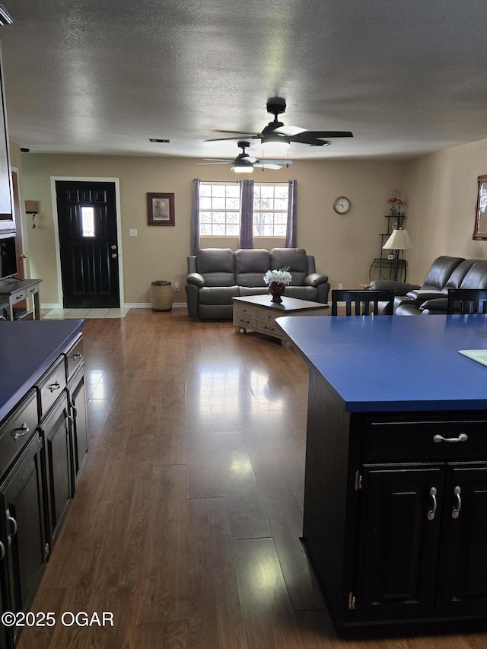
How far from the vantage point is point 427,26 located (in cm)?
255

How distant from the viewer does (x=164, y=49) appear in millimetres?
2951

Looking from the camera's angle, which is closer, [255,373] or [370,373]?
[370,373]

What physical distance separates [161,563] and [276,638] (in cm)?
60

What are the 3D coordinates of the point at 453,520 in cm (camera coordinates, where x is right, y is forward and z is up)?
(69, 160, -64)

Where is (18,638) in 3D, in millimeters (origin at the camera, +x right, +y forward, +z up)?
(-747, 1621, -1044)

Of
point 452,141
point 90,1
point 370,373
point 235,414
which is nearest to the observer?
point 370,373

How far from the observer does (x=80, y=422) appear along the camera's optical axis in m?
2.59

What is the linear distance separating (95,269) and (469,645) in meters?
7.51

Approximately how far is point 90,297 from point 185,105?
461 cm

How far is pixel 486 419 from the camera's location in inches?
60.7

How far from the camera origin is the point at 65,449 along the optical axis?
2209 millimetres

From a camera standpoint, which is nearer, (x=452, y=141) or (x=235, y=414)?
(x=235, y=414)

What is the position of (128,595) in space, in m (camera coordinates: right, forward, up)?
(-0.44, 1.87, -1.04)

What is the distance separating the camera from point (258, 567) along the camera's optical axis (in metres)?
2.04

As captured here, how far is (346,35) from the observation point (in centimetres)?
269

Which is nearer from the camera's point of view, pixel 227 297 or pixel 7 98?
pixel 7 98

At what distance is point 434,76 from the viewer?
3.43 metres

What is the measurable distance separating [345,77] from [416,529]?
3.09 metres

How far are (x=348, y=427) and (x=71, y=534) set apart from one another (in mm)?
1471

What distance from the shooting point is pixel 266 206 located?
27.6 feet

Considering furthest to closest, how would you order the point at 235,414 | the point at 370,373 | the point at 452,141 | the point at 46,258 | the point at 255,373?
the point at 46,258 → the point at 452,141 → the point at 255,373 → the point at 235,414 → the point at 370,373

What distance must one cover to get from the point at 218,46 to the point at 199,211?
5307 mm
